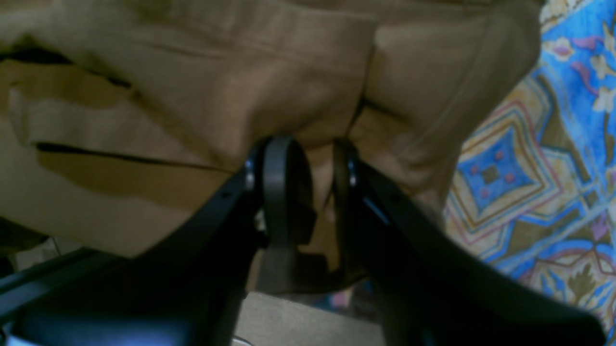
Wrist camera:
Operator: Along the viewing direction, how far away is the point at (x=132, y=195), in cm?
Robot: approx. 11.9 cm
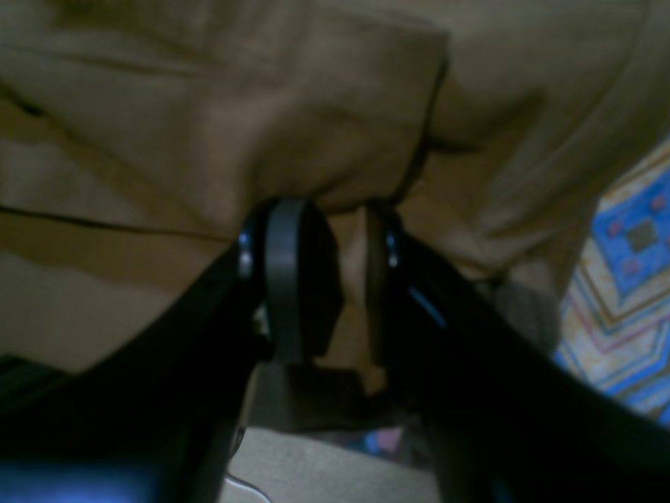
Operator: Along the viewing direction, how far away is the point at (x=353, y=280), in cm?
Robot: approx. 10.3 cm
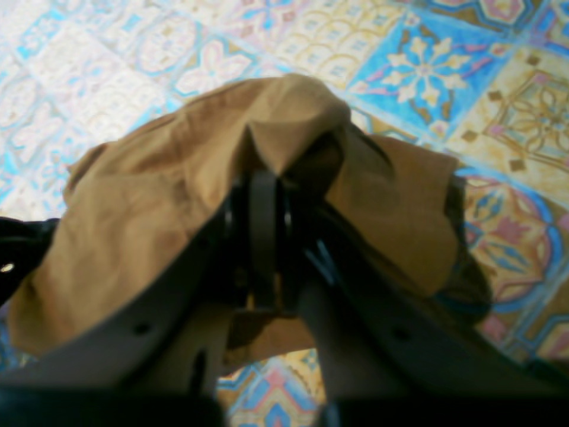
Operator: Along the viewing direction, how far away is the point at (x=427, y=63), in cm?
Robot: approx. 24.3 cm
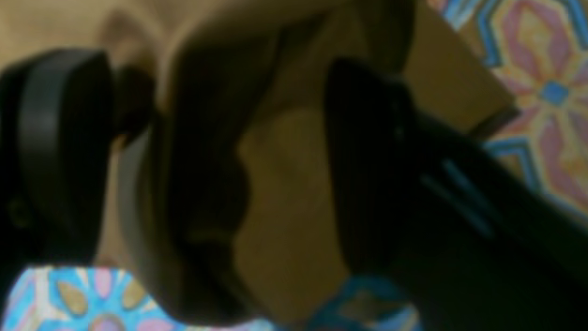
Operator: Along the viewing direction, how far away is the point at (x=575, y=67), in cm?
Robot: approx. 20.4 cm
